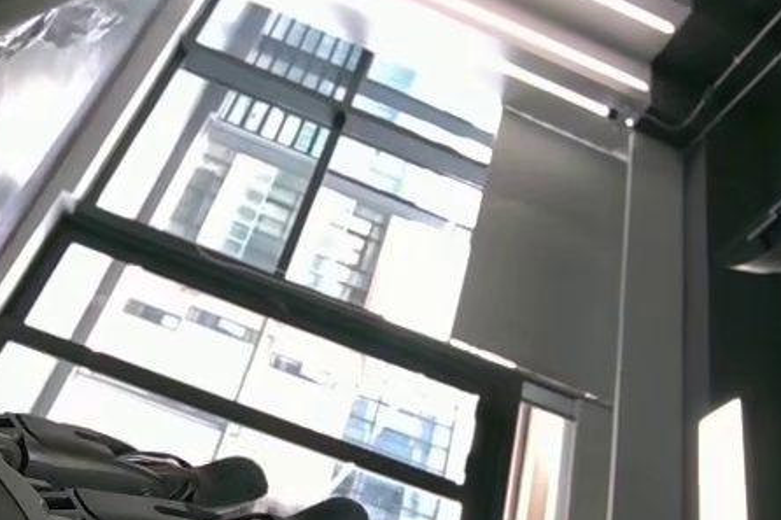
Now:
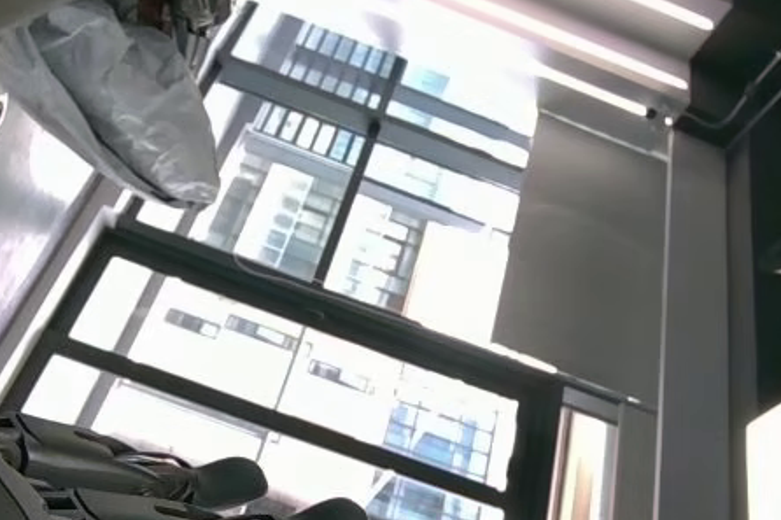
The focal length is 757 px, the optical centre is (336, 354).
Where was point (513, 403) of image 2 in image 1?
[474, 398]
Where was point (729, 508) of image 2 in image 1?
[681, 503]
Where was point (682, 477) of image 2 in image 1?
[636, 472]
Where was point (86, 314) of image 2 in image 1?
[43, 300]
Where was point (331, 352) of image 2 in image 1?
[293, 345]
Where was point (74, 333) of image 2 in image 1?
[30, 320]
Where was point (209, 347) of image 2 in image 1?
[169, 338]
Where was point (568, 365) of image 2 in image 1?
[527, 361]
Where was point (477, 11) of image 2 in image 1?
[444, 6]
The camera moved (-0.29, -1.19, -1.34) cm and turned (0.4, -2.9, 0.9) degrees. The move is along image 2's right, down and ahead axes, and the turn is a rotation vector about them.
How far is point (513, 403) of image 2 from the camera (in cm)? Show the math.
In image 1: (474, 398)
Lens distortion: small
Without the rotation = (474, 398) rotated by (-0.4, 2.9, -0.9) degrees = (515, 401)
Disparity in x = 515 − 513 = 2 px, too small to triangulate
Depth by eye ≈ 404.2 cm
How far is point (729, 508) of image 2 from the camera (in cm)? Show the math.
In image 1: (681, 503)
Lens distortion: small
Without the rotation = (681, 503) rotated by (-0.4, 2.9, -0.9) degrees = (731, 506)
Disparity in x = 731 − 729 = 2 px, too small to triangulate
Depth by eye ≈ 371.0 cm
